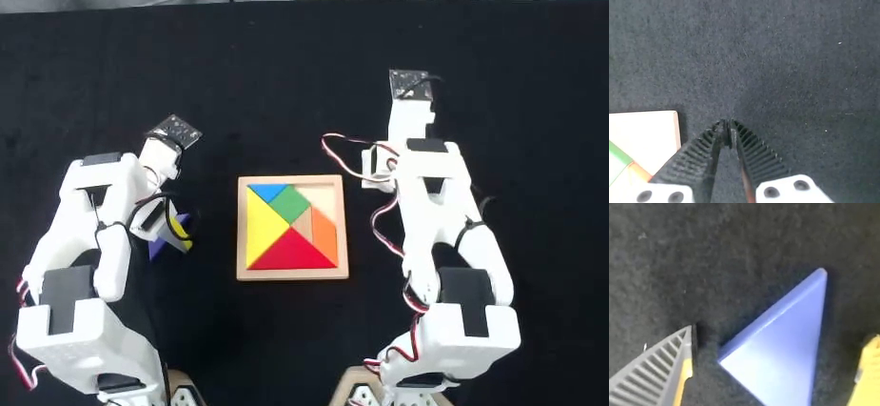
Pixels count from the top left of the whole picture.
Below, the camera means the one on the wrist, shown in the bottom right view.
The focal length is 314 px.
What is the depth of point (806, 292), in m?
0.109
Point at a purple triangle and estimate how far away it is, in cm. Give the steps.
Position in the image: (781, 355)
Edge pixels: (726, 343), (816, 355)
Size in pixels = √((816 − 726)² + (355 − 343)²) = 91 px
Physical size ≈ 3.4 cm
Distance from the camera = focal length × physical size / size in pixels = 314 × 3.4 / 91 = 11.7 cm
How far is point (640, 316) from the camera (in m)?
0.116
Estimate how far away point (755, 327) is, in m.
0.116
